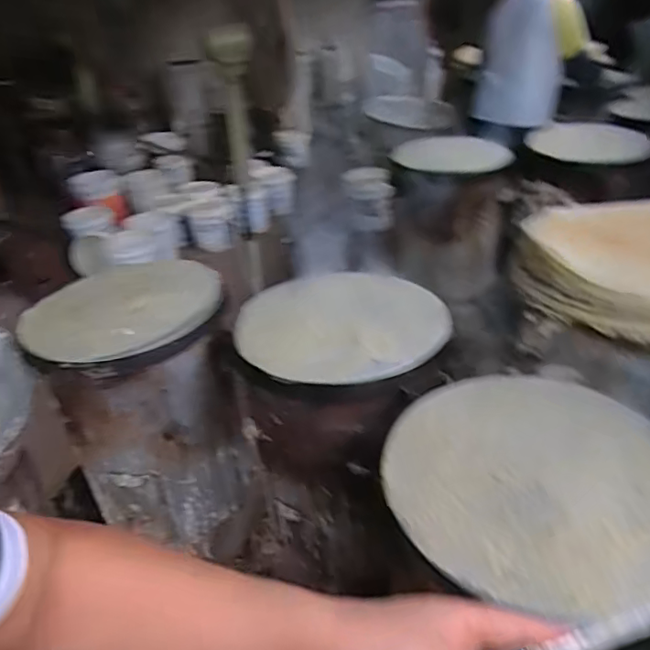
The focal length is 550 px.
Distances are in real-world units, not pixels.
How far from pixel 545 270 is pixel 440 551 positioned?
0.505 metres

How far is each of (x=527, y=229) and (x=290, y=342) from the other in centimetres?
44.1

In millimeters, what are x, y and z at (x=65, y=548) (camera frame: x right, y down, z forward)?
(-147, 127, 317)

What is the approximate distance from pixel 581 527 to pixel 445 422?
0.198 meters

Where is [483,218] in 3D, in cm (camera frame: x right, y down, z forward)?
(51.7, -34.7, 178.9)

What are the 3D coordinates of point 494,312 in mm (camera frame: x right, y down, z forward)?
(608, -44, 1963)

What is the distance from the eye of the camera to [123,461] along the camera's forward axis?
1092mm

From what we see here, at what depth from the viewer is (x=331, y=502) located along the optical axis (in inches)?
38.66

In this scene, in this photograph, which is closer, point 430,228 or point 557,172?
point 557,172

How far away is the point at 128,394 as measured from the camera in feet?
3.301

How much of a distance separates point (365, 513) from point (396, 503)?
388mm

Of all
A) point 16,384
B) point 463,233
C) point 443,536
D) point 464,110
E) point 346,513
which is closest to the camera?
point 443,536

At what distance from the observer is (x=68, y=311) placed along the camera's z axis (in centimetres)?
106.0

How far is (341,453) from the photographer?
904 mm

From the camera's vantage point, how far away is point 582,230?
0.889 meters

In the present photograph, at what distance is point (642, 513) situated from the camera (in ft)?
1.924

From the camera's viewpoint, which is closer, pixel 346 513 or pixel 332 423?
pixel 332 423

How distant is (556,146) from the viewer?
5.550 feet

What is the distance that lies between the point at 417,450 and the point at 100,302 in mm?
716

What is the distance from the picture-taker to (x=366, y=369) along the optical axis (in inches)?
33.16

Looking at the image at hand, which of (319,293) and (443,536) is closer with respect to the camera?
(443,536)

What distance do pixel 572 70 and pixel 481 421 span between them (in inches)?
81.40

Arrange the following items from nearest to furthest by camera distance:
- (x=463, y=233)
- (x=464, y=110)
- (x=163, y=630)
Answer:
(x=163, y=630)
(x=463, y=233)
(x=464, y=110)
